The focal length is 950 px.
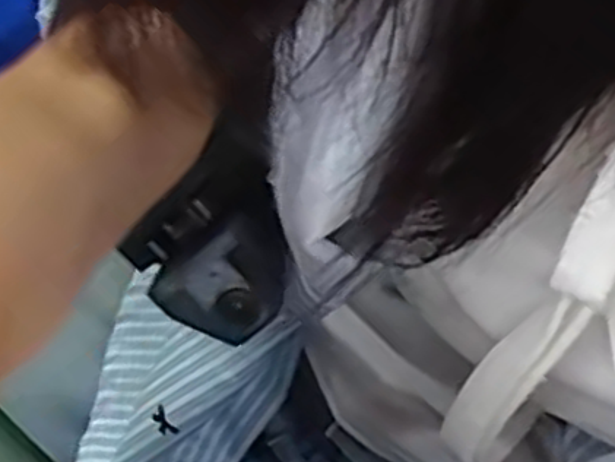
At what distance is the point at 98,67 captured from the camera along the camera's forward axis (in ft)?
0.578

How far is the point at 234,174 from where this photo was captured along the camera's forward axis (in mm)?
251

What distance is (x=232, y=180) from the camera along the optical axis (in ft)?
0.824

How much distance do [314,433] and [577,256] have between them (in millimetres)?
246

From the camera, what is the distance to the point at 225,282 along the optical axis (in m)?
0.240

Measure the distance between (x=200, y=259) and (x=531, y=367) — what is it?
8.2cm

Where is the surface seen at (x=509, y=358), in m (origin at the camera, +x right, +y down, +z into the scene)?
(0.044, 0.028, 0.217)

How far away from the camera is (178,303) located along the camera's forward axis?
0.797 feet

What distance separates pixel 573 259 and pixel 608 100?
0.098 ft

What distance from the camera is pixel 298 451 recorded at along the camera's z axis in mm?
395

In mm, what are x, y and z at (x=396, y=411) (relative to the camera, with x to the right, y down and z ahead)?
(28, 58, 311)

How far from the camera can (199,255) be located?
0.779 feet

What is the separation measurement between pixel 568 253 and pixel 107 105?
87 mm

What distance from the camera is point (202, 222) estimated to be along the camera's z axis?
0.247 m

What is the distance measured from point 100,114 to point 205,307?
0.082 meters

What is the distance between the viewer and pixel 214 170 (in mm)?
245

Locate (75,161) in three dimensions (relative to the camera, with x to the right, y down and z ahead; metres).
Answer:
(-0.039, -0.011, 0.154)
